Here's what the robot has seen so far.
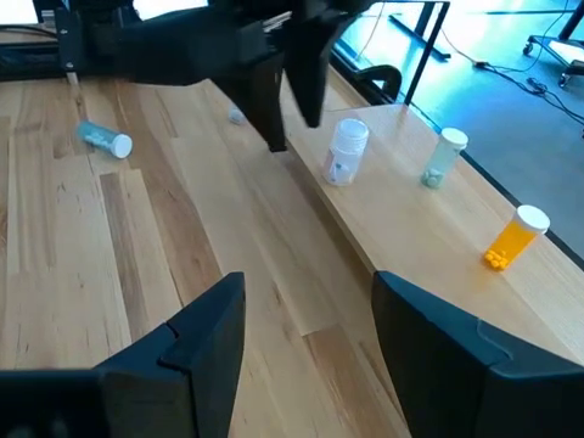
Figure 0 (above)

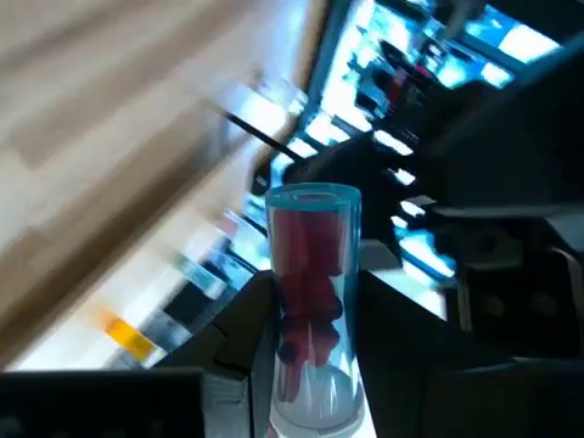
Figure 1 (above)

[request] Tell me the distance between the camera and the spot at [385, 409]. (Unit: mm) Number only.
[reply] 78
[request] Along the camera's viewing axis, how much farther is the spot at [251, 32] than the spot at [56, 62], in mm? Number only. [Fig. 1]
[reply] 187
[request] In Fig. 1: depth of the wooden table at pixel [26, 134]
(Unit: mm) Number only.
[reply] 248
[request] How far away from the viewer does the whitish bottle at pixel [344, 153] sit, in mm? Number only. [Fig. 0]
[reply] 384
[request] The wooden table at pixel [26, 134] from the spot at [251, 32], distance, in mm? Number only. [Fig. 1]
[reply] 264
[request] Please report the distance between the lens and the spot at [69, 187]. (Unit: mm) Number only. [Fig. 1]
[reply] 314
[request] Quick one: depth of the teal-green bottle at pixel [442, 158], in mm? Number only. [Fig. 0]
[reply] 409
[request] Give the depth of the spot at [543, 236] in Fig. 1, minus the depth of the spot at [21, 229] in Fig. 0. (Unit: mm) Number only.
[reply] -212
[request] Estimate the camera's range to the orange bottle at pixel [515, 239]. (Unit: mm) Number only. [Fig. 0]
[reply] 336
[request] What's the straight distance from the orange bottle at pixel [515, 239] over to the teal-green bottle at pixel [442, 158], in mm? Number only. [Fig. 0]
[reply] 112
